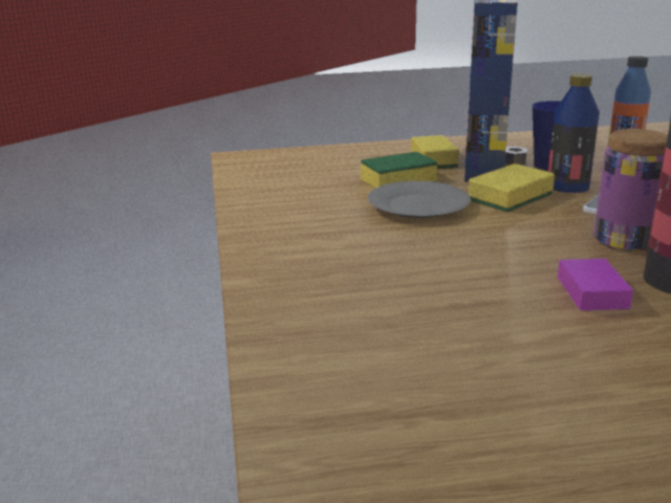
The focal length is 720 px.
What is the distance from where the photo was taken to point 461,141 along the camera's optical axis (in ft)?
4.34

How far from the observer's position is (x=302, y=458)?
1.757ft

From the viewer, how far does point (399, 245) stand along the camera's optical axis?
894 millimetres

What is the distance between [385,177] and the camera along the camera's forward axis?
107.6 centimetres

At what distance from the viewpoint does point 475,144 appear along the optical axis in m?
1.08

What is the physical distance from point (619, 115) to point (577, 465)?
782mm

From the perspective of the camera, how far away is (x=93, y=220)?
2.69 metres

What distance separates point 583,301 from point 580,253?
150 mm

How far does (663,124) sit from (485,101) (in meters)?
0.55

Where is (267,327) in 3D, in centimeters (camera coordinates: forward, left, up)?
(71.4, 6.7, -7.6)

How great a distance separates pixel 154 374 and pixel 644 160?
1277 mm

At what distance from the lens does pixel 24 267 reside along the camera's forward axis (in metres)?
2.31

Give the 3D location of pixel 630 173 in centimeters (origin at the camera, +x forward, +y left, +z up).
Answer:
(82.3, -33.7, 8.9)

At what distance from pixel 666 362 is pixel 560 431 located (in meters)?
0.15

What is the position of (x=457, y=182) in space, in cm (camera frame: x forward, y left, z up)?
(111.1, -18.9, 10.6)

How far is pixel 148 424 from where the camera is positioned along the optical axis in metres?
1.56

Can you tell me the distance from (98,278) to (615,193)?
1760mm

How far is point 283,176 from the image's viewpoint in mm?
1156
